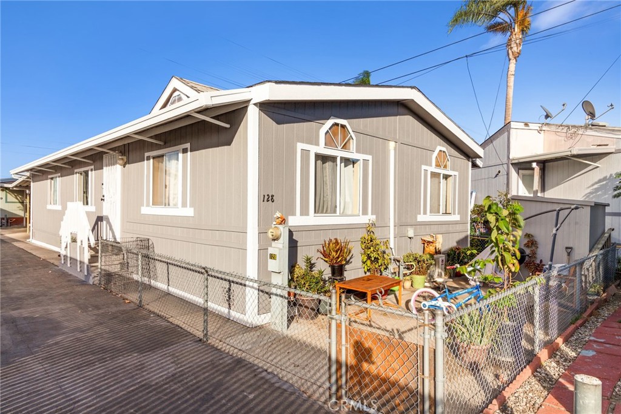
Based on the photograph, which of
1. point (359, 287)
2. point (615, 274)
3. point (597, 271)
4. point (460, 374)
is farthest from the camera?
point (615, 274)

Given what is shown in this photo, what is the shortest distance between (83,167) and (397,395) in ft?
35.5

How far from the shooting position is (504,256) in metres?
4.23

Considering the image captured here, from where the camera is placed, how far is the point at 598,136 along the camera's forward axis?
35.3 feet

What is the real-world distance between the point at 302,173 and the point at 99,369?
3.64m

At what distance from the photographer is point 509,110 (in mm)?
16469

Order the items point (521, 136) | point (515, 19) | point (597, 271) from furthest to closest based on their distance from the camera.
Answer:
point (515, 19), point (521, 136), point (597, 271)

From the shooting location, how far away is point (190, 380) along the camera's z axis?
344cm

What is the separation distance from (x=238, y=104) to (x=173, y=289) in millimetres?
3779

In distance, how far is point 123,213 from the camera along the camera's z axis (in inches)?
326

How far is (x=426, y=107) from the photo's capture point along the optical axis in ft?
26.0

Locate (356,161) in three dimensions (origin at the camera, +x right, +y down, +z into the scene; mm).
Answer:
(876, -865, 6648)

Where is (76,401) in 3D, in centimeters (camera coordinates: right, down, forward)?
(-206, 171, 305)

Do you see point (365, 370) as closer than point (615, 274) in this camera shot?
Yes

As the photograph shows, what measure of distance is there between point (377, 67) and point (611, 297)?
10.9m

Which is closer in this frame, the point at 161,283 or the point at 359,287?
the point at 359,287

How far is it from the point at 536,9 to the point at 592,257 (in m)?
15.0

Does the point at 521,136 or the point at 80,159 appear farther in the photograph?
the point at 521,136

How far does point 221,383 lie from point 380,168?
517 cm

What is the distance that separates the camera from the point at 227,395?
3.16 m

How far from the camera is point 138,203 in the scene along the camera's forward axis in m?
7.63

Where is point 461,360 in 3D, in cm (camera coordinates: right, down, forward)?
(148, 150, 340)

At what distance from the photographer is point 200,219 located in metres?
5.96
